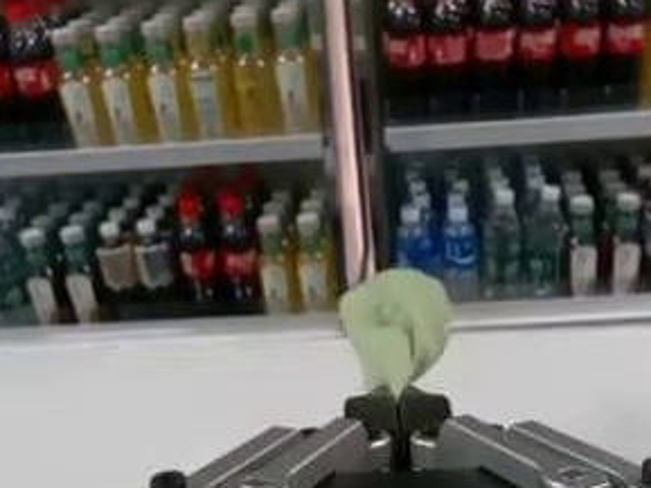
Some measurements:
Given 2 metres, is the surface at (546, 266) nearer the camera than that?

Yes.

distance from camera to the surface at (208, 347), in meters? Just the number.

0.50

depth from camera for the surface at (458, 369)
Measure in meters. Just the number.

0.44

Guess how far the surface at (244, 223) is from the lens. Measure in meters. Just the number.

1.37

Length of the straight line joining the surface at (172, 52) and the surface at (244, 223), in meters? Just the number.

0.31

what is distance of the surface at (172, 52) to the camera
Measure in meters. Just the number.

1.31

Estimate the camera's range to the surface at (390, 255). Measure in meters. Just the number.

1.33

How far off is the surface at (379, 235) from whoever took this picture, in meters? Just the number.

1.28

